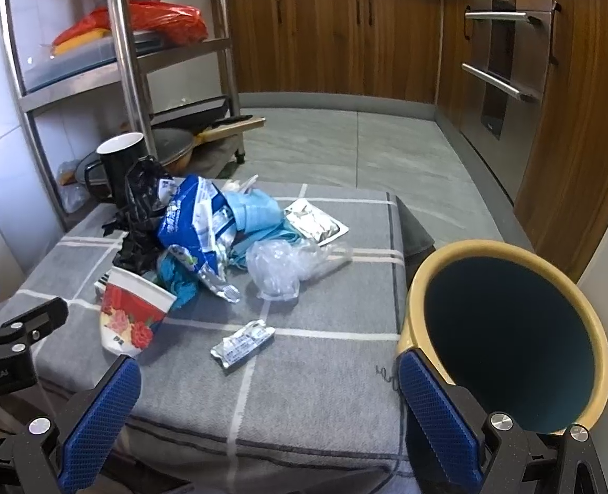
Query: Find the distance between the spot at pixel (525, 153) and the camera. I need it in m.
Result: 0.657 m.
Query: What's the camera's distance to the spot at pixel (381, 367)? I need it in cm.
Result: 26.6 cm.
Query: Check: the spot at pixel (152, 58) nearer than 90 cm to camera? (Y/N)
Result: Y.
